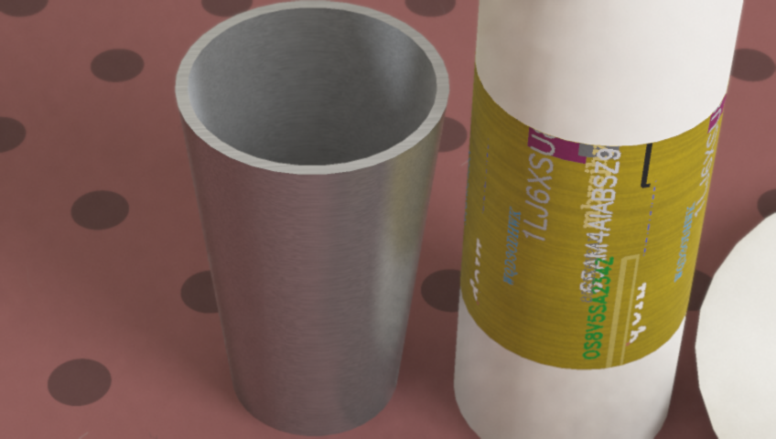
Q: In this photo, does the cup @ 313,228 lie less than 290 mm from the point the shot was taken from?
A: nope
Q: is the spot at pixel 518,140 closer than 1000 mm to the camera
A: yep
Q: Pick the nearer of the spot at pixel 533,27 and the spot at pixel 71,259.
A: It looks like the spot at pixel 533,27 is nearer.
